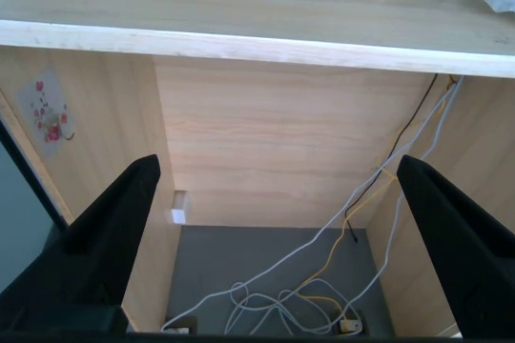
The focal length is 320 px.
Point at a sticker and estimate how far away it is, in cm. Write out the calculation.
Position in the image: (43, 103)
Endpoints: (34, 79), (58, 146)
Apparent size = √((58 - 34)² + (146 - 79)²) = 71 px
Physical size ≈ 7.6 cm
Depth = focal length · physical size / apparent size = 320 · 7.6 / 71 = 34.3 cm
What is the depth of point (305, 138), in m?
0.982
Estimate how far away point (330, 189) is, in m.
1.152
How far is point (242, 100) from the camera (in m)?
0.874
